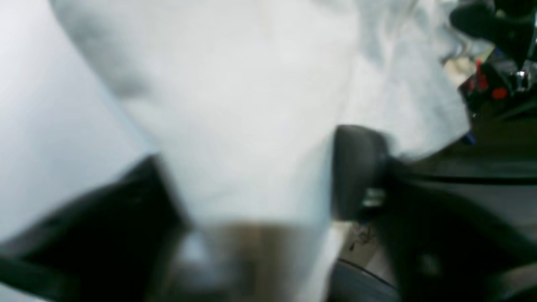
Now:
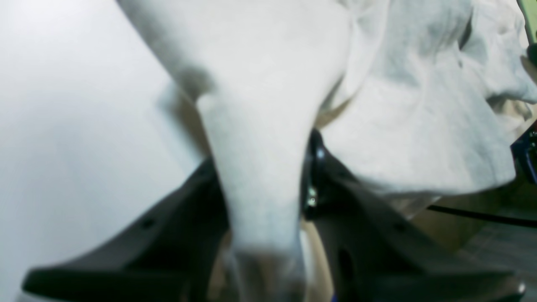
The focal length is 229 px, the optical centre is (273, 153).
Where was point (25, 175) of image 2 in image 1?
out of view
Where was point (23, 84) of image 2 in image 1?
out of view
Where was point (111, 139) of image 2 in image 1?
out of view
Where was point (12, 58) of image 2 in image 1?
out of view
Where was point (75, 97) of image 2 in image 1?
out of view
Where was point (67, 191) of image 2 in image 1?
out of view
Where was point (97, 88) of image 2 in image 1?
out of view
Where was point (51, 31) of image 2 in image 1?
out of view
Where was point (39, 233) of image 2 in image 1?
out of view
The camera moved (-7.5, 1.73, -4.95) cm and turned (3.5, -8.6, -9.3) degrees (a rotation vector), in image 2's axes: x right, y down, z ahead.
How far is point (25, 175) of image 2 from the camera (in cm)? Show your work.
Match in image 1: out of view, so can't triangulate
Depth: about 8.4 cm
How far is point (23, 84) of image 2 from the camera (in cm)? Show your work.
Match in image 1: out of view, so can't triangulate
Depth: about 8.4 cm
